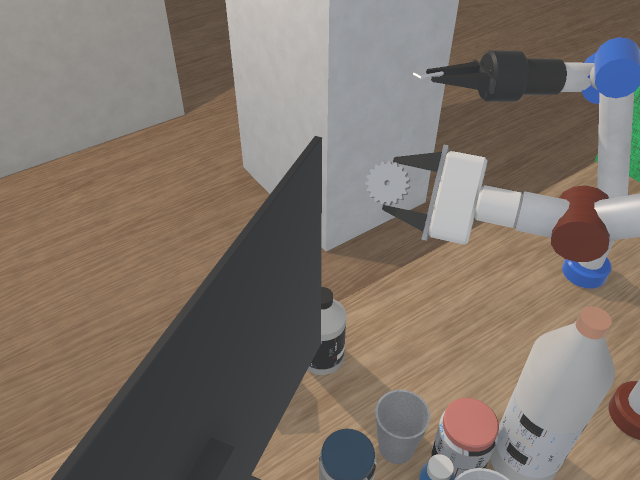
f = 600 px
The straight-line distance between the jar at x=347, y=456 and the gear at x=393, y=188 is 32.7 centimeters.
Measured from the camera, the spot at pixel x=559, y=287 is 104.7 centimeters away.
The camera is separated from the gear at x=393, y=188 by 74.6 centimeters.
